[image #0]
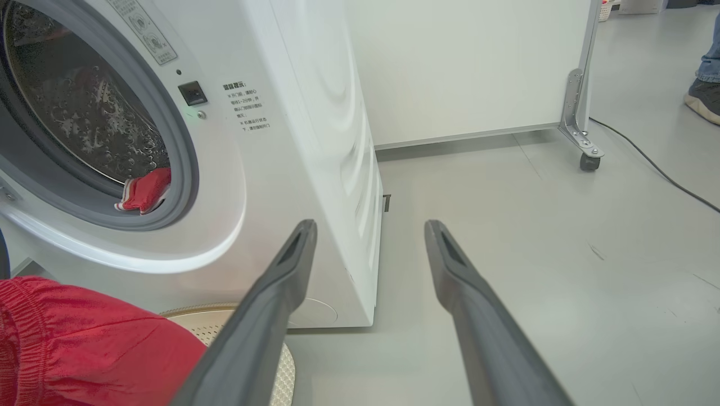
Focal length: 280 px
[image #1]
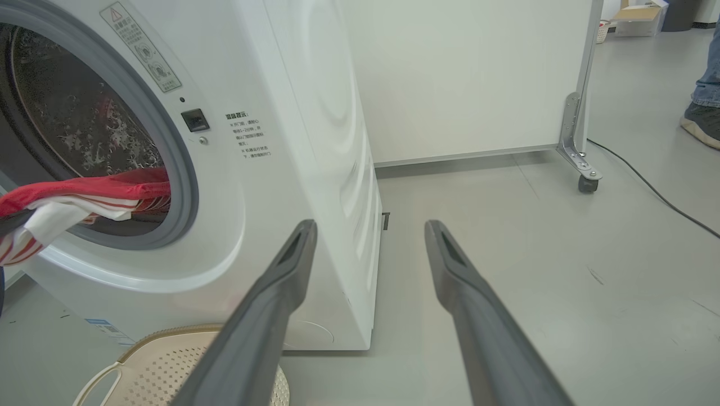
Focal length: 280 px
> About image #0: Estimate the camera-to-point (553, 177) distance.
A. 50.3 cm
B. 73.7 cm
B
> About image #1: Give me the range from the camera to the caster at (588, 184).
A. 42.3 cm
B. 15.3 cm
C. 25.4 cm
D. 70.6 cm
D
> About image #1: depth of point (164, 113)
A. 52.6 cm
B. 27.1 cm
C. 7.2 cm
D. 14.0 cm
B
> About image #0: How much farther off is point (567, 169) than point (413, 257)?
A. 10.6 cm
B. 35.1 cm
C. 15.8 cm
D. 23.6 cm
A
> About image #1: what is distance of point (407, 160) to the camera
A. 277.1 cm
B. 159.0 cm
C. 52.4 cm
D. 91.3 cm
D
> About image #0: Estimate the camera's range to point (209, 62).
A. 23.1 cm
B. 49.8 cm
A
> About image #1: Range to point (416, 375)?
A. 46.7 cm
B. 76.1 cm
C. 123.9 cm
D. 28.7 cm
A
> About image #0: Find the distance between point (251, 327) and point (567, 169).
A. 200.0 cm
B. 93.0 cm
B
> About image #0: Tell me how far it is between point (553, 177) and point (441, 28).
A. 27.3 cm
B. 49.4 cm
B
